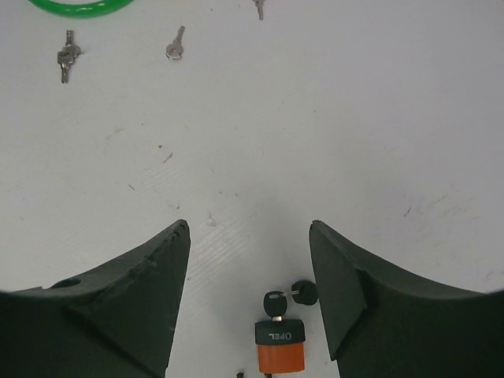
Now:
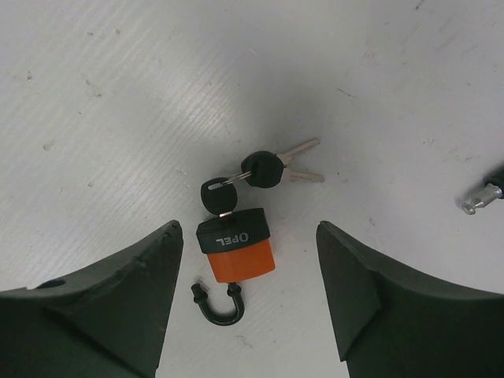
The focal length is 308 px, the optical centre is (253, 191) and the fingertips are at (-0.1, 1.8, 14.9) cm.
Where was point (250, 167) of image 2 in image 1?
[299, 287]
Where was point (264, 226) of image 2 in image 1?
[302, 331]
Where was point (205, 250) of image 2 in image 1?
[258, 341]
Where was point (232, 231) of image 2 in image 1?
[281, 329]
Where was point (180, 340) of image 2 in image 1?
out of view
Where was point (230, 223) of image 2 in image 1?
[279, 324]
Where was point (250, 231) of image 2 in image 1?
[293, 332]
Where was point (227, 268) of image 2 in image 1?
[270, 360]
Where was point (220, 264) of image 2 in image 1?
[266, 356]
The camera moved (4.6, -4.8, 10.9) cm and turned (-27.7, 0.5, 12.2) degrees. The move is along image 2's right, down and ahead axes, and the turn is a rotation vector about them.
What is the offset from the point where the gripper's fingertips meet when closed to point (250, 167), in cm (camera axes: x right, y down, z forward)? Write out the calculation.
In image 1: (299, 287)
Lens distortion: small
With the camera's turn undone = (299, 287) rotated by (27.7, -0.5, -12.2) degrees = (298, 124)
Parallax in x = 298 − 250 = 48 px
Pixels from centre = 298 − 253 = 45 px
Depth = (focal length × move right − pixels from centre × move ahead) / parallax = (308 × 4.6 − 45 × 10.9) / 48 = (1416.8 − 490.5) / 48 = 926.3 / 48 = 19.3 cm
Right of the camera = (x − centre x) × depth / focal length = (250 − 253) × 19.3 / 308 = -0.2 cm
Down from the camera = (y − centre y) × depth / focal length = (167 − 191) × 19.3 / 308 = -1.5 cm
Offset = (right, down, depth) − fingertips = (-0.2, -1.5, 19.3) − (-0.1, 1.8, 14.9) = (-0.1, -3.3, 4.4) cm
If I closed now, would that point be between the fingertips? no
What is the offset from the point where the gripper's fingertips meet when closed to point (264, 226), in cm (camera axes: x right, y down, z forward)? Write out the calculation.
In image 1: (302, 331)
Lens distortion: small
With the camera's turn undone = (302, 331) rotated by (27.7, -0.5, -12.2) degrees = (306, 163)
Parallax in y = 163 − 226 = -63 px
Pixels from centre = 163 − 191 = -28 px
Depth = (focal length × move down − pixels from centre × move ahead) / parallax = (308 × (-4.8) − (-28) × 10.9) / (-63) = (-1478.4 − (-305.2)) / (-63) = -1173.2 / (-63) = 18.6 cm
Right of the camera = (x − centre x) × depth / focal length = (264 − 253) × 18.6 / 308 = 0.7 cm
Down from the camera = (y − centre y) × depth / focal length = (226 − 191) × 18.6 / 308 = 2.1 cm
Offset = (right, down, depth) − fingertips = (0.7, 2.1, 18.6) − (-0.1, 1.8, 14.9) = (0.8, 0.3, 3.7) cm
If I closed now, would that point be between the fingertips? no
